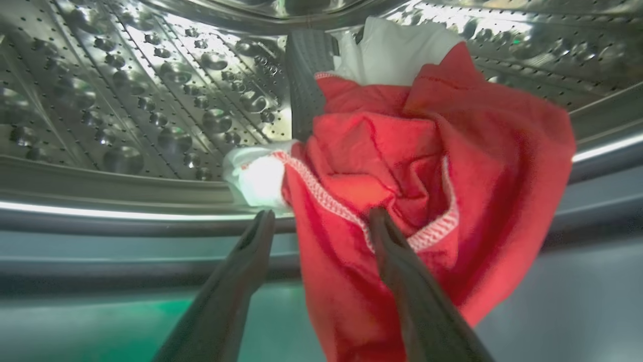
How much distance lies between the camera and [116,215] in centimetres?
12.3

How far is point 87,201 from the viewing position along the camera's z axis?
120 millimetres

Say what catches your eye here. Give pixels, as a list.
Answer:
- perforated steel drum (125,100)
- clothes (402,150)

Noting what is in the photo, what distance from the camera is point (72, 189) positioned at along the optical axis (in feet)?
0.403
